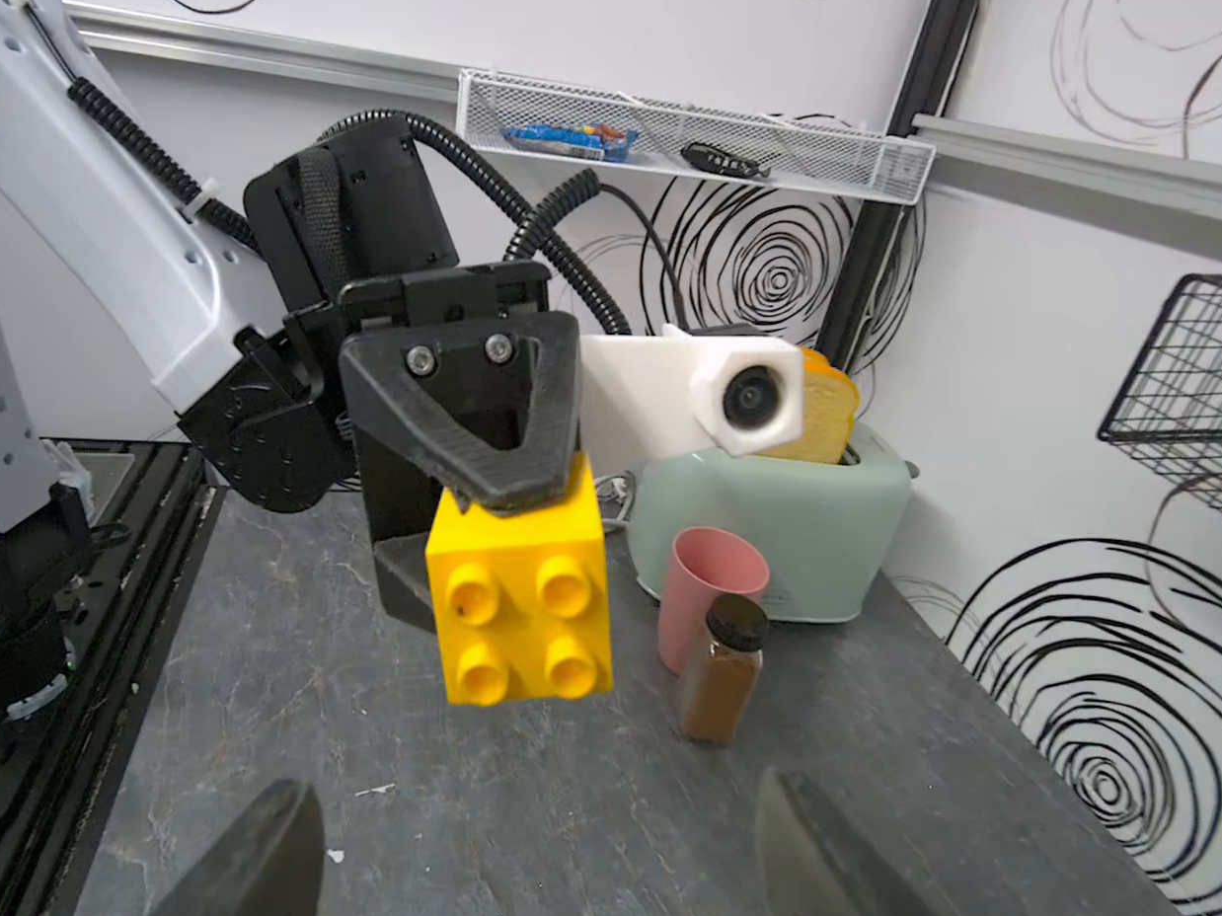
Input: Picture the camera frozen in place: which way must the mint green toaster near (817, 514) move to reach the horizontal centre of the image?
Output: left
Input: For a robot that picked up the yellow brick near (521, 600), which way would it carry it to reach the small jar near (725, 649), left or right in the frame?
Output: right
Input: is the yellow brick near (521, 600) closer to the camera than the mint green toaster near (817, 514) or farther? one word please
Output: closer
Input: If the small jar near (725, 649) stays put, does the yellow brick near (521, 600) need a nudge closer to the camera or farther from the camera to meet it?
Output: farther
